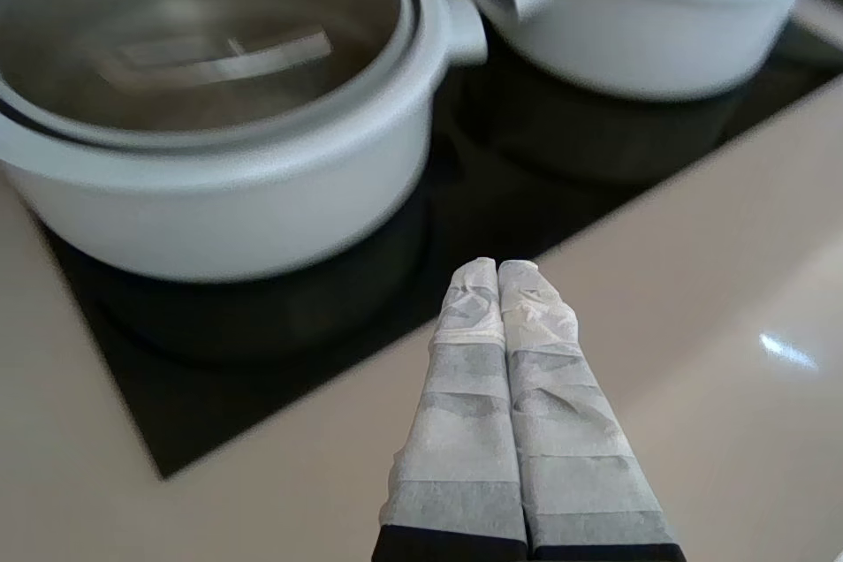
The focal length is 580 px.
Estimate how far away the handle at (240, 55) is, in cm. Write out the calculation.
True size ≈ 19.5 cm
Edges: (100, 73), (330, 44)
Size in pixels = √((330 - 100)² + (73 - 44)²) = 232 px
Depth = focal length × true size / size in pixels = 580 × 19.5 / 232 = 48.8 cm
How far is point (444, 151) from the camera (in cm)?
51.4
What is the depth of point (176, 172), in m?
0.312
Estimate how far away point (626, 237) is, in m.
0.471
